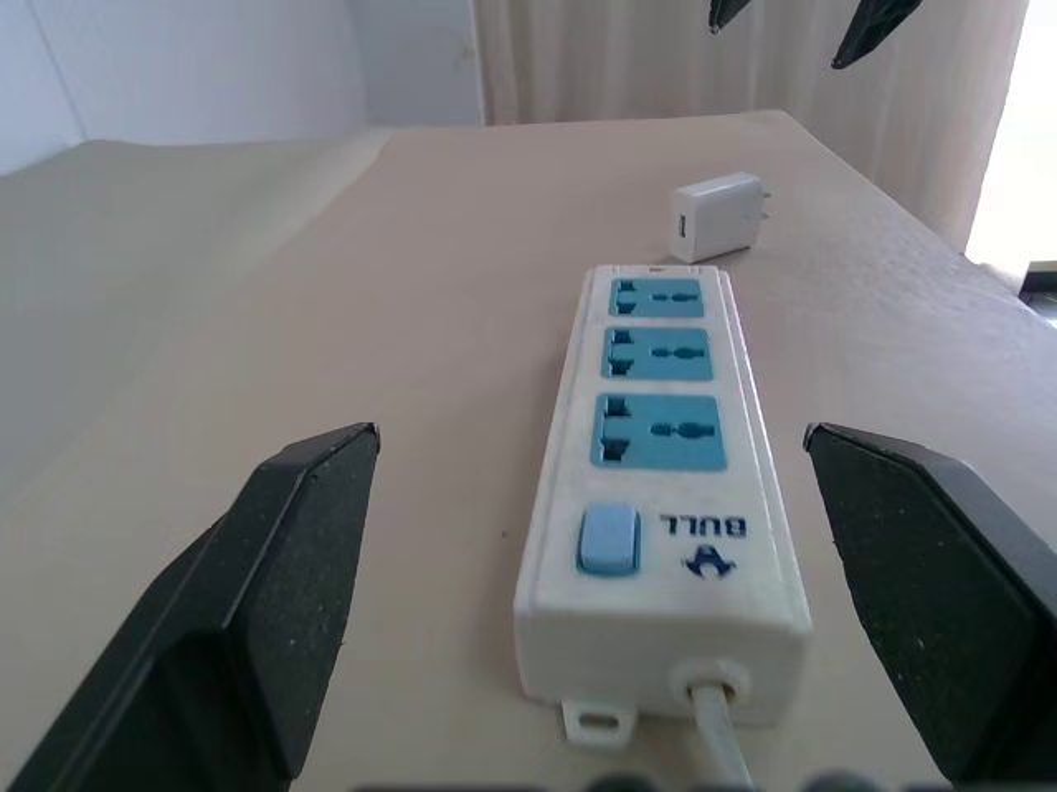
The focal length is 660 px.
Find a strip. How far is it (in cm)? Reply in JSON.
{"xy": [671, 477], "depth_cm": 14.7}
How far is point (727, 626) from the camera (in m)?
0.118
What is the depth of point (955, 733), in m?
0.068
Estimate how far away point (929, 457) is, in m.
0.079
